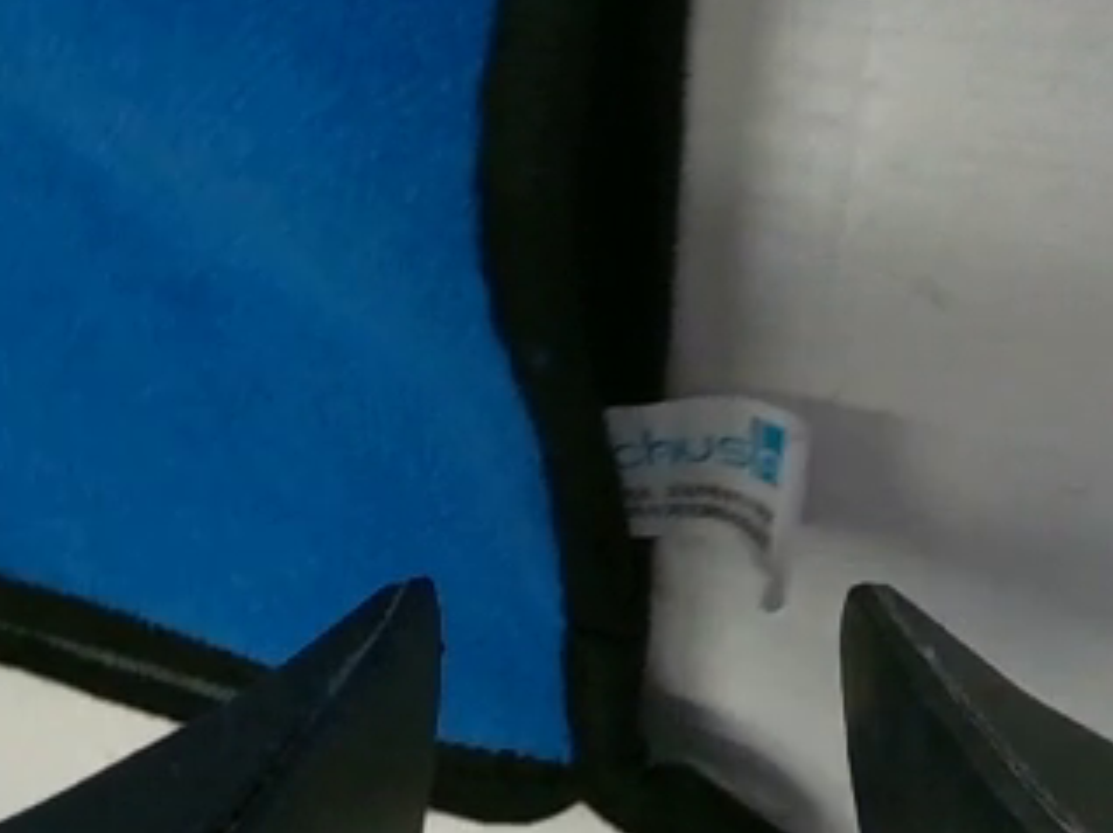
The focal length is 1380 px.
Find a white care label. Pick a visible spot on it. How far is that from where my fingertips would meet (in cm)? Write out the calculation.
Where the fingertips would meet: pixel (638, 615), depth ≈ 14.9 cm
White care label: pixel (712, 463), depth ≈ 16.2 cm
Ahead = object depth − fingertip depth = 16.2 − 14.9 = 1.3 cm
Right of the fingertips ≈ 0.9 cm
Down from the fingertips ≈ -1.6 cm
Distance = √(ahead² + right² + down²) = √(1.3² + 0.9² + (-1.6)²) = 2.2 cm
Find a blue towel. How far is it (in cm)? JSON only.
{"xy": [89, 197], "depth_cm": 17.6}
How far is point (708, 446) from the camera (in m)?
0.161
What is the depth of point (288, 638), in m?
0.203
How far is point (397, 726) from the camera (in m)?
0.120
